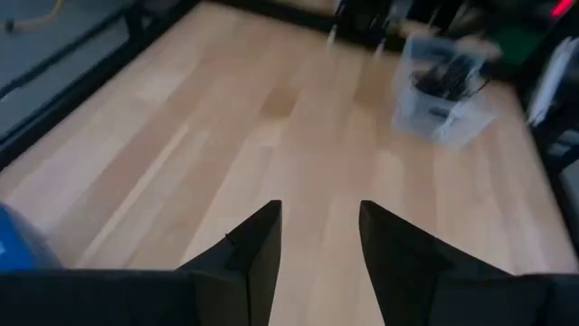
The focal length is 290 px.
Are my fingertips within 20 centimetres of the tray near 425,113? True or false?
false

